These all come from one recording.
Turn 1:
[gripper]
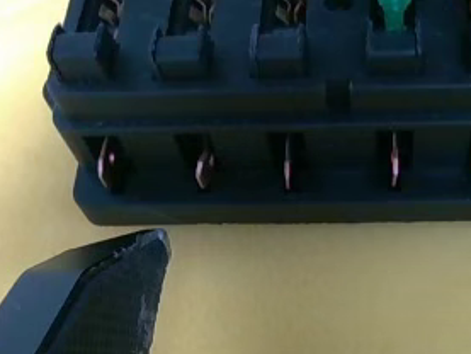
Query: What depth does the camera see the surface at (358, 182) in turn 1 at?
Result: about 0.112 metres
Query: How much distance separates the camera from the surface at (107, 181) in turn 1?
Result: about 0.117 metres
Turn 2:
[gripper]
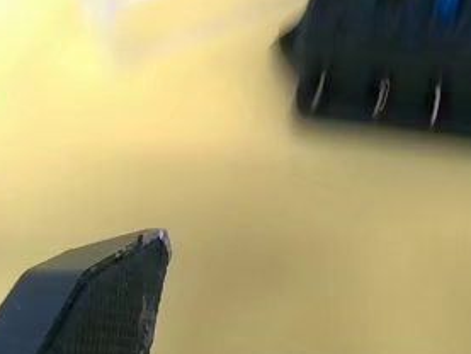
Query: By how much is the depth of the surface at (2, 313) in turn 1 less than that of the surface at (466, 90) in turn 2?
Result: 0.088 metres
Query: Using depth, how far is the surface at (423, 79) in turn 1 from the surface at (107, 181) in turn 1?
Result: about 0.055 metres
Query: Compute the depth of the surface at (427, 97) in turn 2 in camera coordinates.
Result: about 0.166 metres
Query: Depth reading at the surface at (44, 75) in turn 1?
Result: about 0.149 metres
